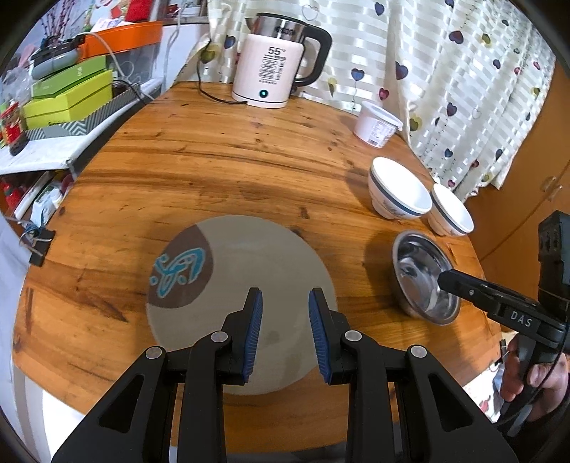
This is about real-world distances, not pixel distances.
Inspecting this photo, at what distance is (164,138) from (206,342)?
34.3 centimetres

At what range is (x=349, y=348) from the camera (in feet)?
0.233

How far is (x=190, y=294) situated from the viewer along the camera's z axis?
153mm

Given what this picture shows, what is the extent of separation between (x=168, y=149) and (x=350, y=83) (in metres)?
0.616

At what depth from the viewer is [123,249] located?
0.179m

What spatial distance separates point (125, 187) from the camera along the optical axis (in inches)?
8.65

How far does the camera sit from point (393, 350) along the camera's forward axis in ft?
0.235

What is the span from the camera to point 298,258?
0.636ft

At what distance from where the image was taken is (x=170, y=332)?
0.417ft

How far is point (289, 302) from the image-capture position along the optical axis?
0.180 metres

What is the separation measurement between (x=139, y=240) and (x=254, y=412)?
0.193m

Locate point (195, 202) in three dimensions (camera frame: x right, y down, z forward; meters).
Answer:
(-0.101, -0.041, 0.236)

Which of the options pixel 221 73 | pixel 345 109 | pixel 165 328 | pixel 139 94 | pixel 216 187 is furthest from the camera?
pixel 345 109

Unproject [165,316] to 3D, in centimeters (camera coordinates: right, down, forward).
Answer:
(-8.3, 5.5, 13.1)

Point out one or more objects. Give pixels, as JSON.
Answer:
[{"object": "top plate", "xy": [249, 285]}]

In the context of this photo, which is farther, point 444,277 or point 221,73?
point 221,73

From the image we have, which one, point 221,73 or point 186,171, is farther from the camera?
point 221,73

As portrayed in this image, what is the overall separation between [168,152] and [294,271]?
0.254 m
